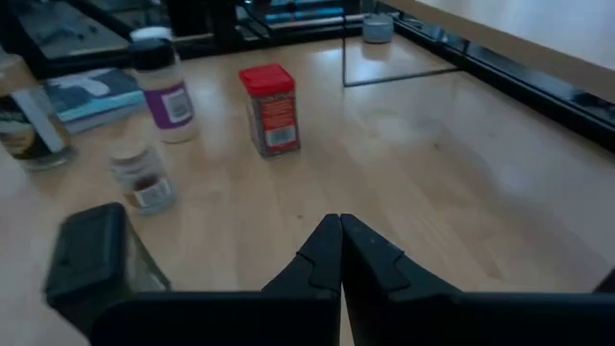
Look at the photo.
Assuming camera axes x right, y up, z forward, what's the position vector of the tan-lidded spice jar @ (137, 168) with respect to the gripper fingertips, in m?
(-0.154, 0.023, 0.150)

